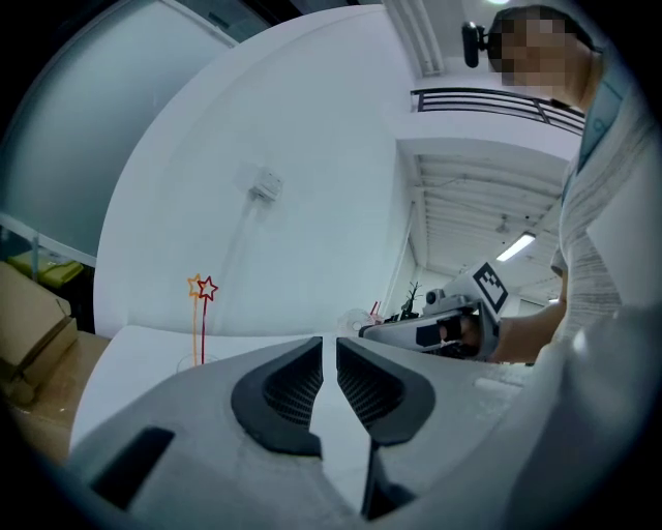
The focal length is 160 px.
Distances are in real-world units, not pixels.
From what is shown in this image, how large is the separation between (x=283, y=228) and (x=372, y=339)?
524 millimetres

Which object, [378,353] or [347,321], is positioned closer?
[378,353]

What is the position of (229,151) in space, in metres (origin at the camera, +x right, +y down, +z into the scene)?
(-0.292, -0.317, 0.346)

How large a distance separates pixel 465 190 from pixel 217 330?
2822 mm

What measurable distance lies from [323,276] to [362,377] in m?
0.755

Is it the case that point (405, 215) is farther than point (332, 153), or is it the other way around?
point (405, 215)

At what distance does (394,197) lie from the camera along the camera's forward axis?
4.744 feet

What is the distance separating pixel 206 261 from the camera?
0.381 m

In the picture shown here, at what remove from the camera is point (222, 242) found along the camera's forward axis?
0.410 meters

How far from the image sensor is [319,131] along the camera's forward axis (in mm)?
566

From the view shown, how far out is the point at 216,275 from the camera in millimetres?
413

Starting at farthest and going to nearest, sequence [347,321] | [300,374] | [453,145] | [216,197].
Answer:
[453,145] > [347,321] > [216,197] > [300,374]

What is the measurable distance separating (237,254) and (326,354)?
1.550 feet

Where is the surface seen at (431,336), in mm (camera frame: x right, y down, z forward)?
(97, 72, 128)

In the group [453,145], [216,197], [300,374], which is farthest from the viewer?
[453,145]

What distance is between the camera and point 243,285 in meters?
0.490

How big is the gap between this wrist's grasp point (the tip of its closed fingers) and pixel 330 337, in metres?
0.671

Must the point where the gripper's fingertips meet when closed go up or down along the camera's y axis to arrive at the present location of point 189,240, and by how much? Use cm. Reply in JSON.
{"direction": "up", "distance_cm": 11.1}

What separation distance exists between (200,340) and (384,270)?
5.442 ft

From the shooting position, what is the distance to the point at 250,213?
459 millimetres

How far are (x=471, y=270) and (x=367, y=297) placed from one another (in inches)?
53.54

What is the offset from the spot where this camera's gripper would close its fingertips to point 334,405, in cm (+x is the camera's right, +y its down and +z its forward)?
(0.0, 28.7, 18.4)

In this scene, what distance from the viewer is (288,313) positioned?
677 mm

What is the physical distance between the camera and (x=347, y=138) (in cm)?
71.2

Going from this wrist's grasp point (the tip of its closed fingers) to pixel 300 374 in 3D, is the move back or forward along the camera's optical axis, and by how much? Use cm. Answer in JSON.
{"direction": "back", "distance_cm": 3.1}

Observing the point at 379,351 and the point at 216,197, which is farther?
the point at 216,197

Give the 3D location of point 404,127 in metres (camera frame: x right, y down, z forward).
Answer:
(0.706, -1.287, 1.138)
